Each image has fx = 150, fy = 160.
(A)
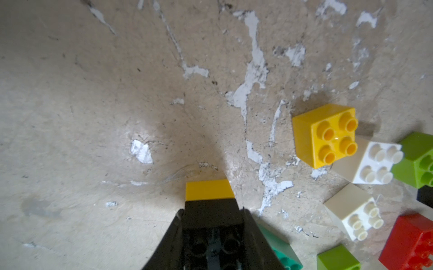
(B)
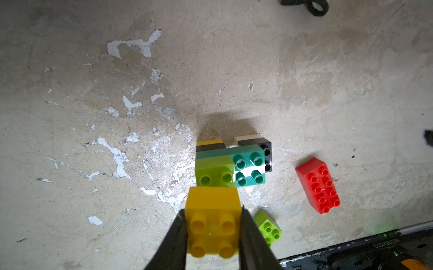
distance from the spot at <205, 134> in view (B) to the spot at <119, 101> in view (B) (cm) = 10.3
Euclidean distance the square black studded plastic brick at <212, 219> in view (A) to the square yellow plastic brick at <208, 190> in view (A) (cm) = 2.5
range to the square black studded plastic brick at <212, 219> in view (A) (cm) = 7.9
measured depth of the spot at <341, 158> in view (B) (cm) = 21.5
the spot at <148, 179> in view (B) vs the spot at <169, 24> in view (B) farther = spot at <148, 179> in view (B)
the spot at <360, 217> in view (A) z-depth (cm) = 12.8
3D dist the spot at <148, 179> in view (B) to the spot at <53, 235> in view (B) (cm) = 14.2
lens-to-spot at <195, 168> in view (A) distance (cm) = 11.0
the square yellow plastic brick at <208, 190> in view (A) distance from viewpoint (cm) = 10.3
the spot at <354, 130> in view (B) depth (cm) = 20.9
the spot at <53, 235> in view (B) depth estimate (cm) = 19.6
